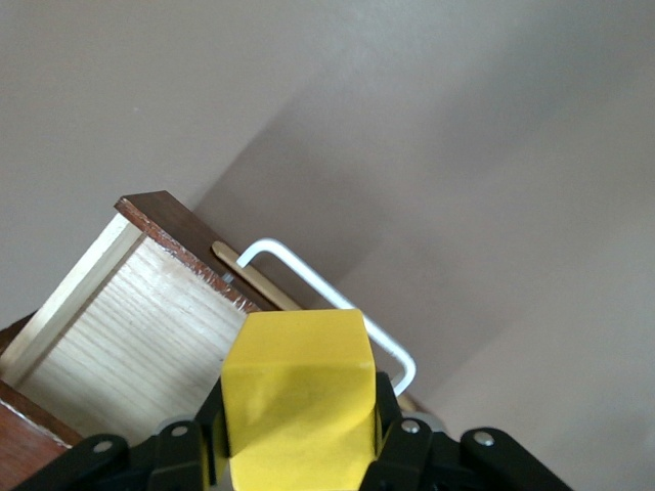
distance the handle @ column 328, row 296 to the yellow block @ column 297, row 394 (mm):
168
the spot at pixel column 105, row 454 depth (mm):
103
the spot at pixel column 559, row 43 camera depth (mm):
385
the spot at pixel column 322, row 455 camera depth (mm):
130
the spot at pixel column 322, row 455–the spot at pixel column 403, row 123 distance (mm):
344
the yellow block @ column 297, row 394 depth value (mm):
127
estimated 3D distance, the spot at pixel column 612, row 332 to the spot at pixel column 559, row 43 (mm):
330
